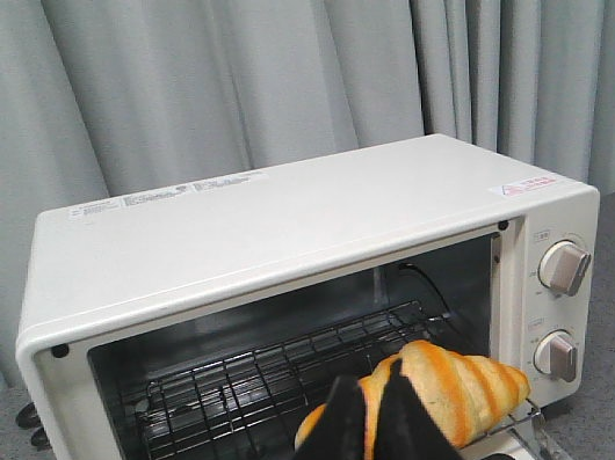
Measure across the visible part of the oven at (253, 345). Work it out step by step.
Physical span ≈ 35.3 cm
Endpoints: (17, 346), (583, 345)
Apparent span = √((583 - 17)² + (346 - 345)²) = 566 px
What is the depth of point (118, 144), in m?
0.572
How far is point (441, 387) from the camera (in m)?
0.338
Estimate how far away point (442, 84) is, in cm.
71.3
